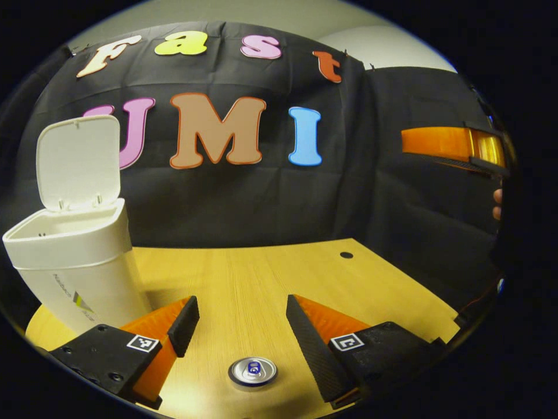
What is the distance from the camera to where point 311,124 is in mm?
658

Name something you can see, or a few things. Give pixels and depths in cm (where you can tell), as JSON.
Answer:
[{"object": "white desktop bin", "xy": [75, 273]}, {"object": "wooden table", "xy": [249, 273], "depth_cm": 47.1}, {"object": "pop can", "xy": [253, 370]}]

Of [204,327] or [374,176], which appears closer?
[204,327]

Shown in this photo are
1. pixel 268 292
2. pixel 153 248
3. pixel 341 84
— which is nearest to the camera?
pixel 268 292

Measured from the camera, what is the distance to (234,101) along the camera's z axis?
0.54 m

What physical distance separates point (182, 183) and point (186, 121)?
0.24 metres

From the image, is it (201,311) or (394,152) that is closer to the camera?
(201,311)

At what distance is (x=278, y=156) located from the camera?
0.67m

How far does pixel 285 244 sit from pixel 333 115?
67.7 cm

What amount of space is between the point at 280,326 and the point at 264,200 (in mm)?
510

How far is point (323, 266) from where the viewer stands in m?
0.53

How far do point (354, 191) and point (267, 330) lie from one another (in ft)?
2.21

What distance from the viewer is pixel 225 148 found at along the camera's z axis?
590mm

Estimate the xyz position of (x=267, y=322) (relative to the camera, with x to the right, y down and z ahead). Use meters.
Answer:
(-0.011, 0.260, 0.309)

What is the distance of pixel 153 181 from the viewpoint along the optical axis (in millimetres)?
514

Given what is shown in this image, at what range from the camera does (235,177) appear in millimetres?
634

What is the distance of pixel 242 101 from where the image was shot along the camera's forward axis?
541 mm

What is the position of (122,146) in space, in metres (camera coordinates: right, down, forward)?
(-0.521, -0.254, 0.423)
